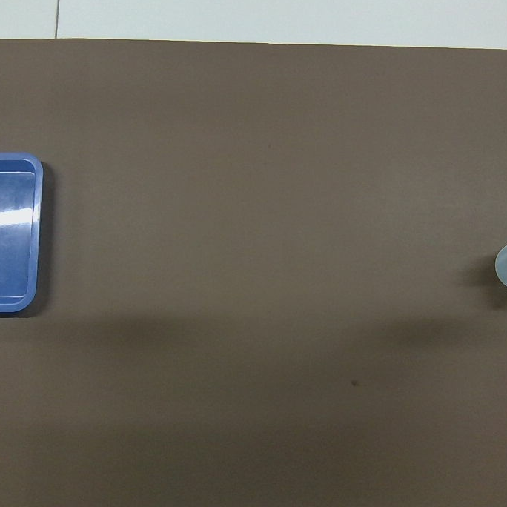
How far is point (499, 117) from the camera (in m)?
0.921
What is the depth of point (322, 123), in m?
0.918
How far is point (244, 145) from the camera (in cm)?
90.8
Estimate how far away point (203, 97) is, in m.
0.926
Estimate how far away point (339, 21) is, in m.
0.941
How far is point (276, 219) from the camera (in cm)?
89.1
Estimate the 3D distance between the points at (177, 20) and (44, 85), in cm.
27.0
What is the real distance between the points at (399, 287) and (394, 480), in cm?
31.3
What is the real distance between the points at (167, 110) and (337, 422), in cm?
61.9
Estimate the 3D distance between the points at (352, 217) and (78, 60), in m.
0.573
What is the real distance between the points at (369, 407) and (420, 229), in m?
0.316
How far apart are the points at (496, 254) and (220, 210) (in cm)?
48.6
